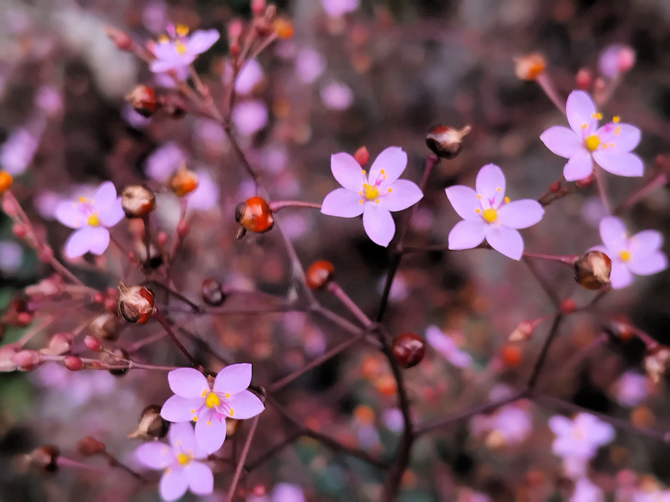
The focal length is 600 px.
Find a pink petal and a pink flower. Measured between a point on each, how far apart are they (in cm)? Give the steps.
Pink petal: at (619, 162), depth ≈ 7.3 cm
Pink flower: at (593, 141), depth ≈ 7.2 cm
Difference across the image ≈ 0.4 cm
Depth difference = 7.3 - 7.2 = 0.1 cm
Distance = sqrt(difference across the image^2 + depth difference^2) = sqrt(0.4^2 + 0.1^2) = 0.4 cm
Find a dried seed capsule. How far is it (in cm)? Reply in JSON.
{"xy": [446, 141], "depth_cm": 6.4}
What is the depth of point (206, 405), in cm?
6.3
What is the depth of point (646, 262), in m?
0.087
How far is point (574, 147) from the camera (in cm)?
7.1
